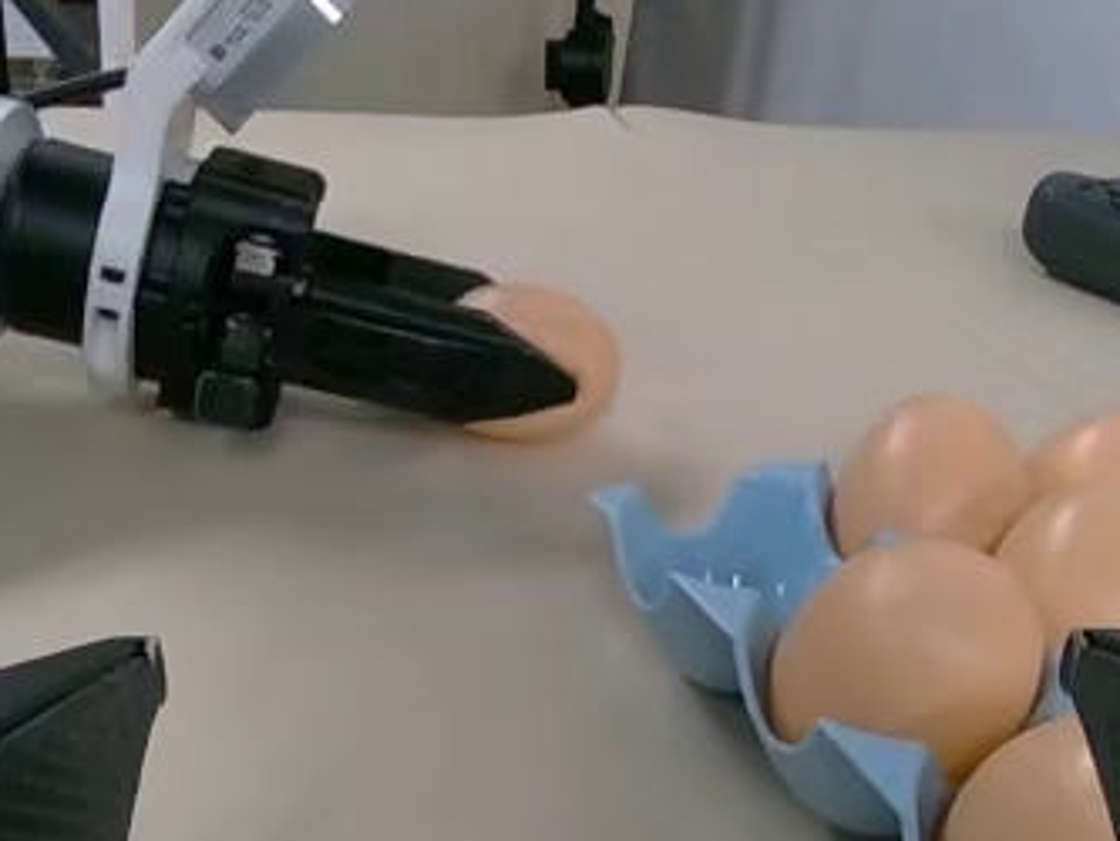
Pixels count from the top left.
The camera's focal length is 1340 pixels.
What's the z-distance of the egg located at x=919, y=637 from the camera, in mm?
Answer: Somewhere near 218 mm.
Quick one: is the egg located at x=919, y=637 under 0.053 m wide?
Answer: yes
